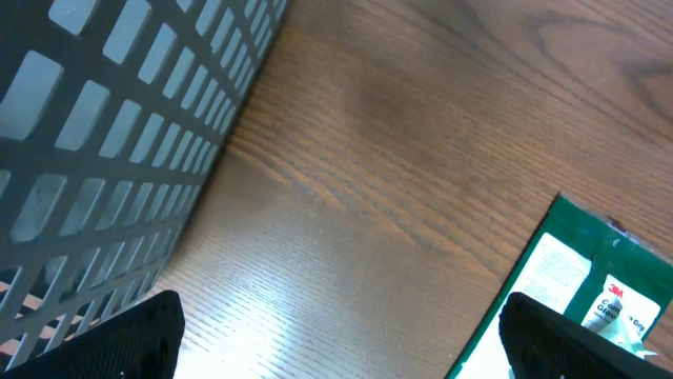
The lateral correction needed for the green package at x=587, y=270 is to the right.
Looking down the gripper's axis, the fingertips are behind the green package at x=587, y=270 by 0.186 m.
